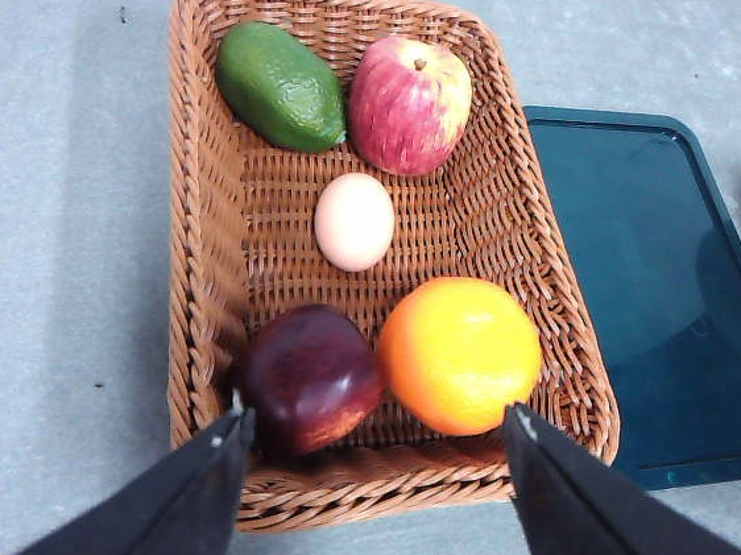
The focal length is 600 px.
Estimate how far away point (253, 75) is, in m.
0.324
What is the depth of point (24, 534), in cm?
25.5
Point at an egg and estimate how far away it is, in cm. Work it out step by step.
Pixel: (354, 220)
Opposite edges: (354, 173), (354, 270)
Size in pixels = 270 − 173 = 97 px
Actual size ≈ 5.3 cm
Depth = focal length × actual size / size in pixels = 600 × 5.3 / 97 = 32.8 cm
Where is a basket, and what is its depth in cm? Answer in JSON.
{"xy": [210, 293], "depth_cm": 26.8}
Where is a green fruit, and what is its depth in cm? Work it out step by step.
Pixel: (278, 83)
Opposite edges: (222, 42), (344, 139)
Size in pixels = √((344 − 222)² + (139 − 42)²) = 156 px
Actual size ≈ 8.4 cm
Depth = focal length × actual size / size in pixels = 600 × 8.4 / 156 = 32.3 cm
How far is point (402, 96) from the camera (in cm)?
31.9
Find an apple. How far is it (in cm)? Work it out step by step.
Pixel: (409, 104)
Opposite edges: (391, 173), (424, 43)
Size in pixels = √((424 − 391)² + (173 − 43)²) = 134 px
Actual size ≈ 7.5 cm
Depth = focal length × actual size / size in pixels = 600 × 7.5 / 134 = 33.6 cm
